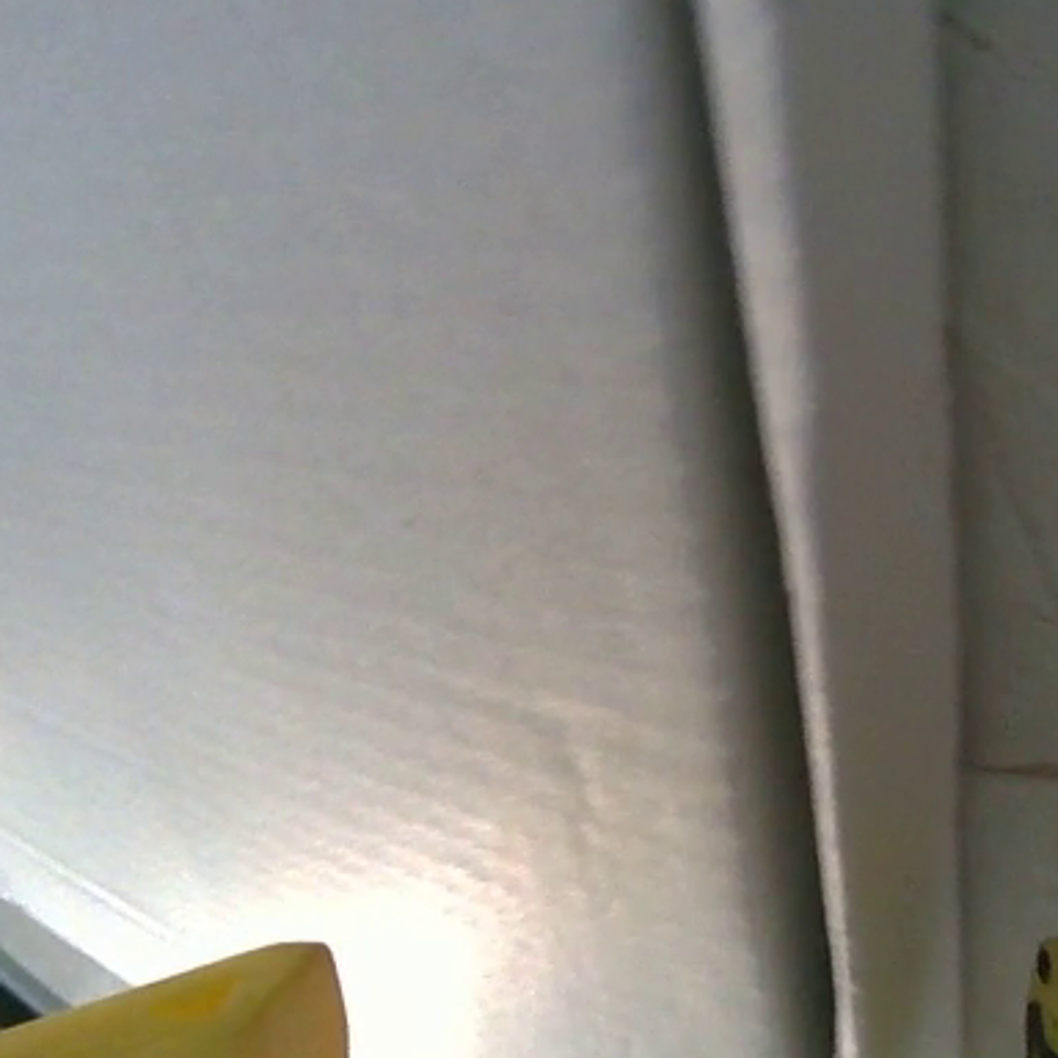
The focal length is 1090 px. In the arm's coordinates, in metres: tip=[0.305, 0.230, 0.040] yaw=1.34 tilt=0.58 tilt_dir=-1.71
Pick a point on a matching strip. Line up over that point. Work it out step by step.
Matching strip: at (858, 615)
Where the gripper would land: (799, 849)
Gap right in the picture ≈ 0.005 m
Gap up in the picture ≈ 0.029 m
Picture right, in the arm's axes = (cos(yaw), sin(yaw)) = (cos(1.34), sin(1.34)) = (0.229, 0.973)
Picture up, in the arm's axes = (-sin(yaw), cos(yaw)) = (-0.973, 0.229)
Move = gap right × picture right + gap up × picture up = 0.005 × (0.229, 0.973) + 0.029 × (-0.973, 0.229) = (-0.027, 0.012) m
New position = tip + move = (0.305, 0.230) + (-0.027, 0.012) = (0.278, 0.242) m
Distance to move = √((-0.027)² + 0.012²) = 0.030 m
Lined up already (within 0.02 m)? 0.030 ≥ 0.02, so no
